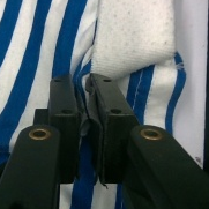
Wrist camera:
Query: Where along the depth axis is pixel (118, 21), counting from the camera in cm? Leave out the unit.
Result: 11.2
Query: Camera distance of pixel (7, 123) in cm? Leave out the unit.
Result: 10.0
Query: How far is pixel (123, 88) from me, looking through this camera in cm? Leave out the unit.
Result: 11.0
Query: what is distance of pixel (90, 160) to the camera
Measure in cm. Leave out the unit.
Result: 9.5
